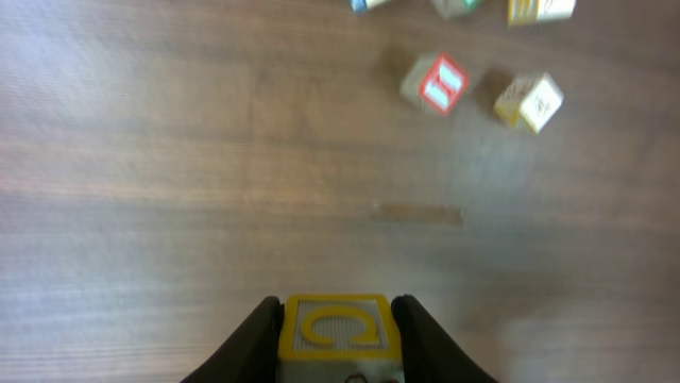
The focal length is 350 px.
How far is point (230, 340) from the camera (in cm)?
6.7
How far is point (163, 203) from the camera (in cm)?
24.5
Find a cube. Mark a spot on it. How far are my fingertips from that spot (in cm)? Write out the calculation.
Where the fingertips would meet: at (338, 314), depth ≈ 9.5 cm
Cube: at (529, 101), depth ≈ 25.5 cm
Ahead = object depth - fingertip depth = 25.5 - 9.5 = 16.0 cm
Right of the fingertips ≈ 14.1 cm
Down from the fingertips ≈ -10.1 cm
Straight-line distance = √(ahead² + right² + down²) = √(16.0² + 14.1² + (-10.1)²) = 23.6 cm
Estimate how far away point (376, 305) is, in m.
0.096
